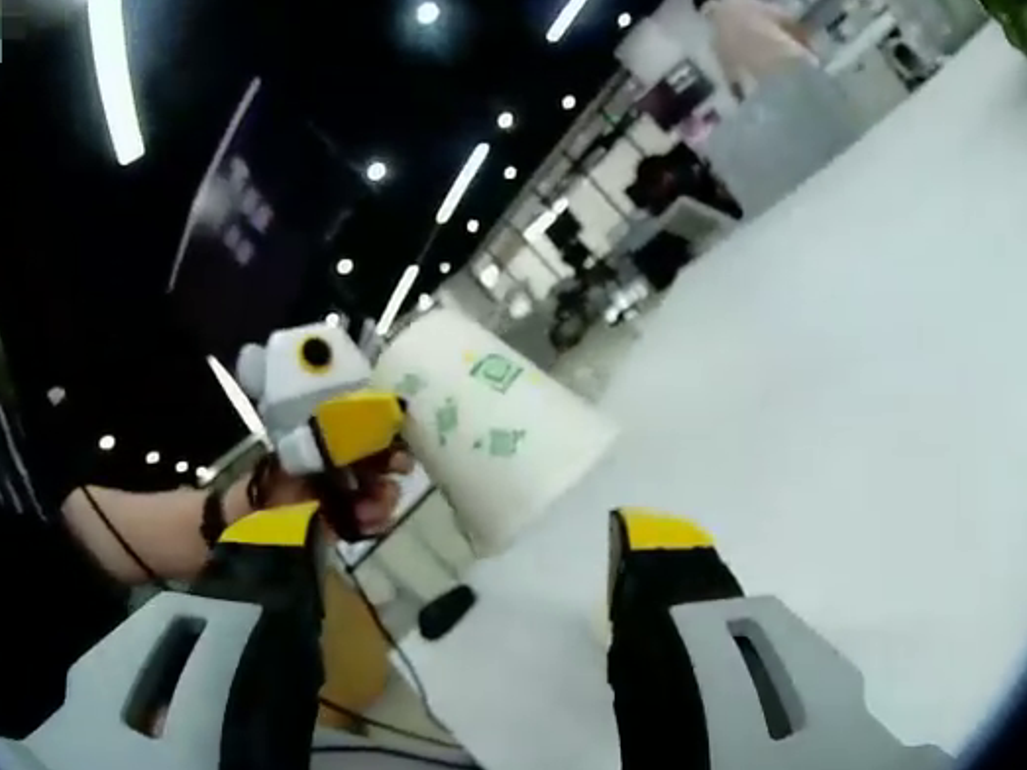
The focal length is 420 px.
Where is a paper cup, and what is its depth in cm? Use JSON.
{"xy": [501, 435], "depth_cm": 12.9}
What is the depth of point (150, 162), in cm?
181.5
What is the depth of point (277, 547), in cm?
8.2
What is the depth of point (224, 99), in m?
1.908
